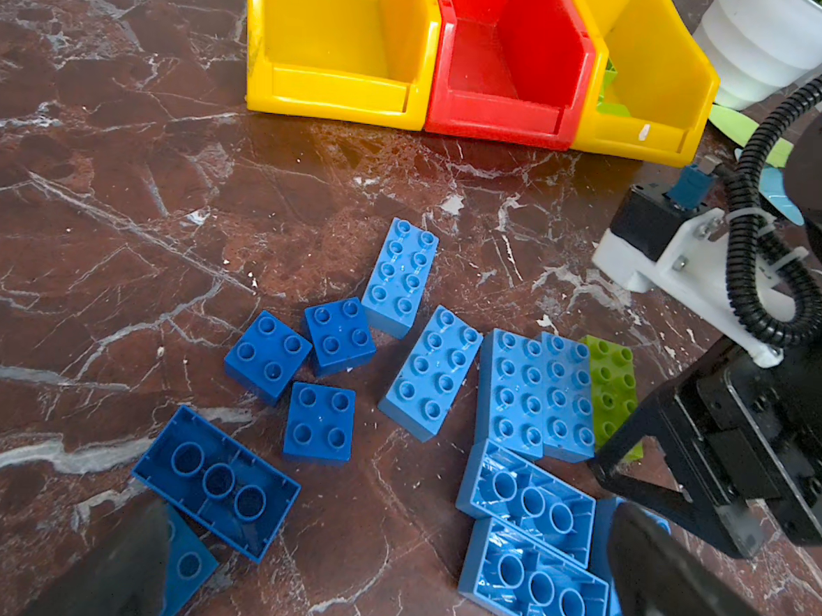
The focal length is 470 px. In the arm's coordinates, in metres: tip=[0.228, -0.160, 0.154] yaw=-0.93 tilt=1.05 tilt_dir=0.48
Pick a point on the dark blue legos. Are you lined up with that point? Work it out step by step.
Dark blue legos: pixel (218, 479)
Where the gripper would land, going straight down: (290, 564)
Offset right in the image ~ -0.036 m
Offset up in the image ~ 0.030 m
Image right, in the arm's axes = (cos(yaw), sin(yaw)) = (cos(-0.93), sin(-0.93)) = (0.598, -0.802)
Image up, in the arm's axes = (-sin(yaw), cos(yaw)) = (0.802, 0.598)
Move = offset right * image right + offset up * image up = -0.036 * (0.598, -0.802) + 0.030 * (0.802, 0.598) = (0.003, 0.047) m
New position = tip + move = (0.228, -0.160) + (0.003, 0.047) = (0.231, -0.113) m
Length of the move = sqrt(0.003**2 + 0.047**2) = 0.047 m
Lined up (within 0.02 m)? 0.047 >= 0.02, so no
